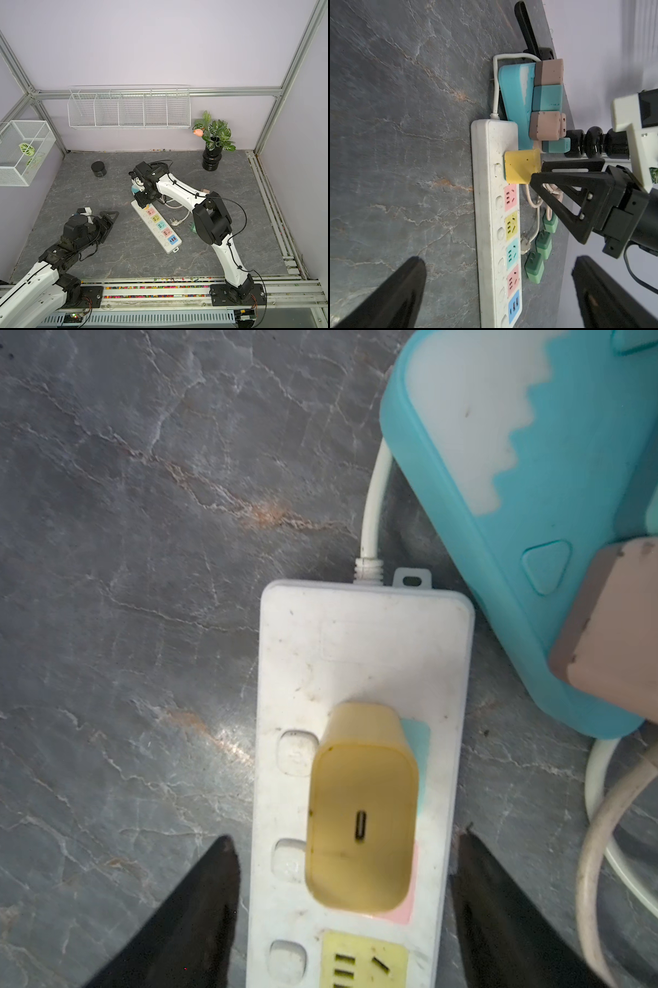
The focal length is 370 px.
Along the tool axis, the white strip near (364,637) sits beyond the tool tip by fifty-five millimetres.
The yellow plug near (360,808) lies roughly fourteen millimetres from the fingertips.
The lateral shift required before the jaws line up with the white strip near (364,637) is eight millimetres to the right.
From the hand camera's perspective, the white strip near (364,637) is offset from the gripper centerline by thirty-five millimetres up.
